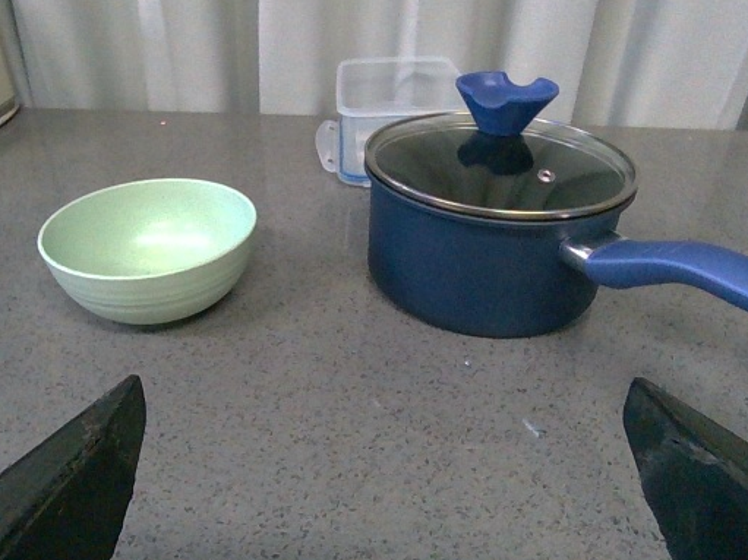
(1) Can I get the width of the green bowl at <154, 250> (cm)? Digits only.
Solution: 12
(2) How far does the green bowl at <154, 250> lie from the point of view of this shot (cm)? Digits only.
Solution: 43
